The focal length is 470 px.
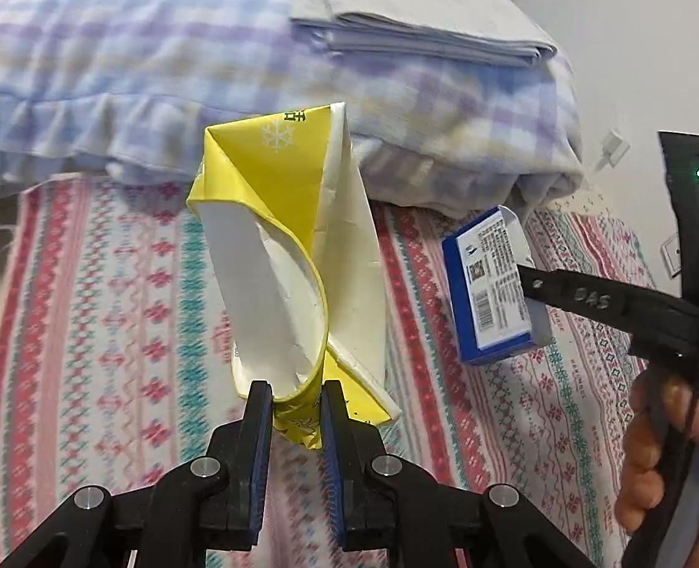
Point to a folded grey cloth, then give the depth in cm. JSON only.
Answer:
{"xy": [397, 6], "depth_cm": 27.0}

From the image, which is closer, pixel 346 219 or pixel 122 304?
pixel 346 219

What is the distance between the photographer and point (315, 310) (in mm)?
121

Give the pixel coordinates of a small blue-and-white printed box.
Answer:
[493,289]

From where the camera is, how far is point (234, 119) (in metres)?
0.275

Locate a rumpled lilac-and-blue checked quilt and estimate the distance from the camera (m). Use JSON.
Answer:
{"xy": [197, 62], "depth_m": 0.261}

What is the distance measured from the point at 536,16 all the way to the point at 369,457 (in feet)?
6.546

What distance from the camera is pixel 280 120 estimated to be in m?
0.116

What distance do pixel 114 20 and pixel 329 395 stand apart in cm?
36.5

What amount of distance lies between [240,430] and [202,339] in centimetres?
19.7

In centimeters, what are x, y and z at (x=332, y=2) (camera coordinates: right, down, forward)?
(-0.5, -22.6, 25.8)

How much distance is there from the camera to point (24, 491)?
16.0 centimetres

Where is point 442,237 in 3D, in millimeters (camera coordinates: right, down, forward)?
(92, -46, 382)

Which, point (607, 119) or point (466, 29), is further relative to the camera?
point (607, 119)

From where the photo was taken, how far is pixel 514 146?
0.982 ft

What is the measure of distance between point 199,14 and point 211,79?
7.3 centimetres

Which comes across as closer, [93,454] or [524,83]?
[93,454]

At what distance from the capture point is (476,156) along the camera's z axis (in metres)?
0.311

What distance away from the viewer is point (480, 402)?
0.953 feet

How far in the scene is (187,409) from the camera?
23.0cm

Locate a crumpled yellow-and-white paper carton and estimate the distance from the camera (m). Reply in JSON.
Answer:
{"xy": [285, 255], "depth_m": 0.117}
